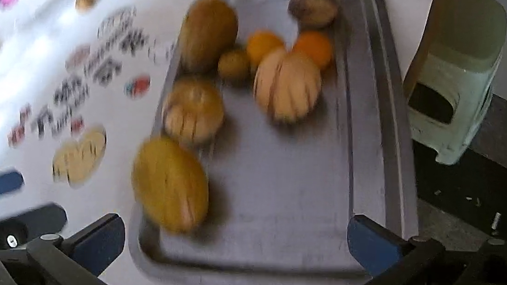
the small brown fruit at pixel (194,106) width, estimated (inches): 2
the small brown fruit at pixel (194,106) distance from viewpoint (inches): 10
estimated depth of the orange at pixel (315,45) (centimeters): 27
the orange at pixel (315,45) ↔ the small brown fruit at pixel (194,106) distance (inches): 4
